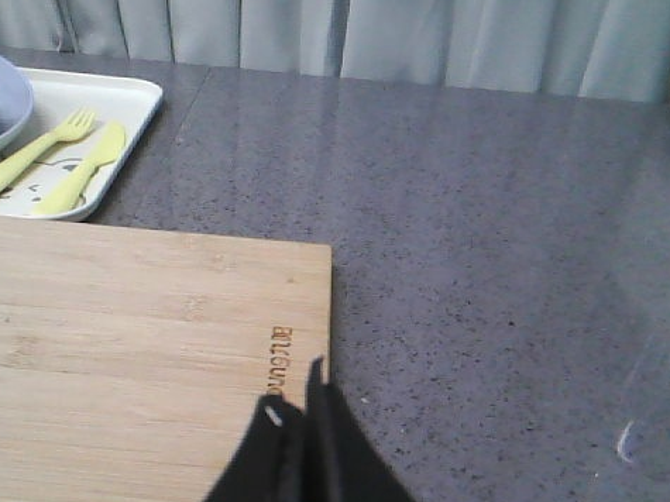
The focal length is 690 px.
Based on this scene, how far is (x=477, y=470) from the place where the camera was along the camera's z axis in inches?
12.17

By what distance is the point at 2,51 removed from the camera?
0.728 m

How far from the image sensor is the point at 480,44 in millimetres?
718

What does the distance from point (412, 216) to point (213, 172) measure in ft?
0.508

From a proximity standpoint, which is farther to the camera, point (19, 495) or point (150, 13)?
point (150, 13)

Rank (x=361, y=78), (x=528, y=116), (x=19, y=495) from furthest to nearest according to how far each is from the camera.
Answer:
(x=361, y=78) > (x=528, y=116) > (x=19, y=495)

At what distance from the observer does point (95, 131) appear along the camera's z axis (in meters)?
0.558

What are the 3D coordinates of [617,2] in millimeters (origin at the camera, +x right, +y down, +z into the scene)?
(266, -236, 684)

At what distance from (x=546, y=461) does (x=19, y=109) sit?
44.7 cm

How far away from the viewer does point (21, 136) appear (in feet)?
1.773

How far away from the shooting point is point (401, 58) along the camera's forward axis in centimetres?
74.0

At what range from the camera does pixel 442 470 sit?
1.006 feet

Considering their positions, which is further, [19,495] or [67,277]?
[67,277]

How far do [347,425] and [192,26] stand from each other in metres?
0.696

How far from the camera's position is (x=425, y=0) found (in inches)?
27.76

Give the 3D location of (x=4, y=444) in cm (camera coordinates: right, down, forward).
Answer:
(-13.1, 7.7, 26.9)

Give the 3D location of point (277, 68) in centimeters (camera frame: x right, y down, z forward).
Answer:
(-6.3, -19.8, 75.1)

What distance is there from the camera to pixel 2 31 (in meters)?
0.737

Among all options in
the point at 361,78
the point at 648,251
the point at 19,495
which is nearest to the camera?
the point at 19,495

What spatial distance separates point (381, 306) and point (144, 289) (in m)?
0.135

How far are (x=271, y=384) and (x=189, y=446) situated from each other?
5.0 cm

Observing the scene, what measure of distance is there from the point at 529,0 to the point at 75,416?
593 mm
